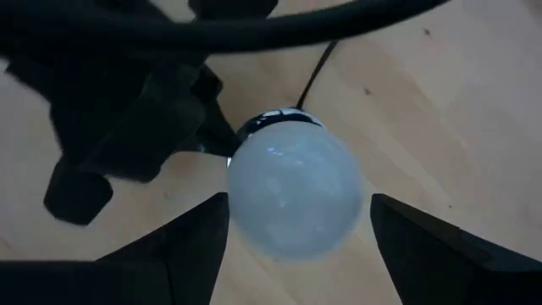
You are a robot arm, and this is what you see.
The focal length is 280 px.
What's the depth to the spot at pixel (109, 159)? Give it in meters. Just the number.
0.102
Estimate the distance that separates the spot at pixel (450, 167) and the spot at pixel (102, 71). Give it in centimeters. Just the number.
26.5
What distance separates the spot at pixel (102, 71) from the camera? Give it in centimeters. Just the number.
9.8
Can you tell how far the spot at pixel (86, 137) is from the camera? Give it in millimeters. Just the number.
96
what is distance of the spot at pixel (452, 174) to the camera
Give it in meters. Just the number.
0.243
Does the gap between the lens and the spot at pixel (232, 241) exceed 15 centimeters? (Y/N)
Y
